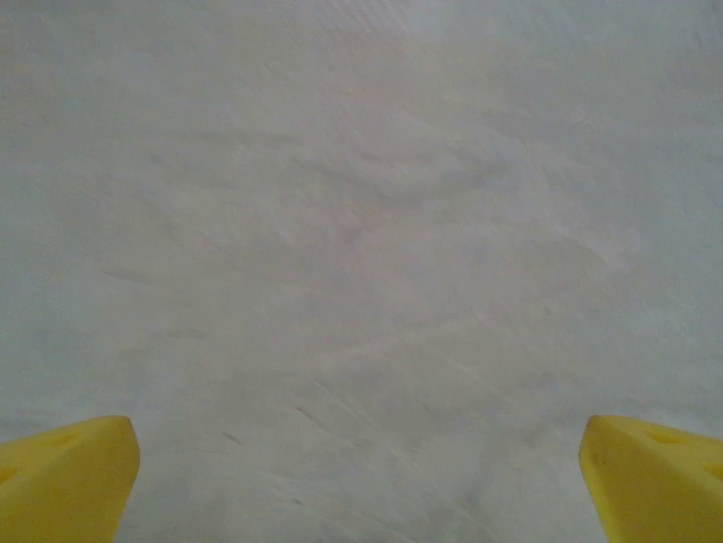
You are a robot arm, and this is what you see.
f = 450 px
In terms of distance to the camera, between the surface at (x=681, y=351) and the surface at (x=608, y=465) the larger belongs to the surface at (x=681, y=351).
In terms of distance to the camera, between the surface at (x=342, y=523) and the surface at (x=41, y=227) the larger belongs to the surface at (x=41, y=227).
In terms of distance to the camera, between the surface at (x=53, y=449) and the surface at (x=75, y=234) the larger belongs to the surface at (x=75, y=234).
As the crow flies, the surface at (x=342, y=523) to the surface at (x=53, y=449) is 3.1in.
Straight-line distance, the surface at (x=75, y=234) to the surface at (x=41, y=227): 0.6in.
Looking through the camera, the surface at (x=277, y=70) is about 9.7in away.
